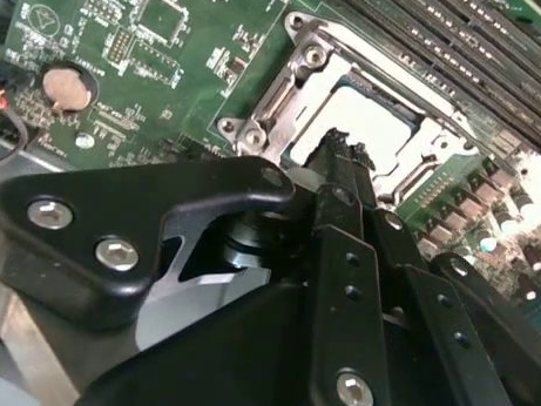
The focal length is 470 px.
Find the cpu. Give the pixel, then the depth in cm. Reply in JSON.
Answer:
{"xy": [373, 116], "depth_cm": 19.3}

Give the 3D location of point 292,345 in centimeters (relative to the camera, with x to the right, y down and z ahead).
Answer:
(0.4, 2.3, 7.5)

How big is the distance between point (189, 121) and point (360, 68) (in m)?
0.080

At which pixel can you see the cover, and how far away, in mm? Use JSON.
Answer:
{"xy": [286, 87], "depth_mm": 190}

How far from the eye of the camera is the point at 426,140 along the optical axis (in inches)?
7.80

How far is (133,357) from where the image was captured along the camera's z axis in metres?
0.065

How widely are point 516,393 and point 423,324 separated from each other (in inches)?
1.06

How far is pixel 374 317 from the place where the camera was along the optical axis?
0.078 m

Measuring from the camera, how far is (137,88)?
206 millimetres

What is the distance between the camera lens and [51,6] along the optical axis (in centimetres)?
18.9

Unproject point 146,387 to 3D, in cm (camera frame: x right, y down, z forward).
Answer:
(-1.6, 2.3, 6.0)

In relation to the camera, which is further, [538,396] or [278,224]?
[278,224]

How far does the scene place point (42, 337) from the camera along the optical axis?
0.068 metres

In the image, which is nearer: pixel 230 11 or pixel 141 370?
pixel 141 370

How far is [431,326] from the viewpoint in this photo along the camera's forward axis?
8.2 cm

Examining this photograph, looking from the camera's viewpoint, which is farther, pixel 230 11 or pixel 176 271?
pixel 230 11

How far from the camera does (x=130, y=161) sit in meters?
0.230

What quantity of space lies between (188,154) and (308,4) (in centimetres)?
8.6

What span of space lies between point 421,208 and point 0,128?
0.199 metres
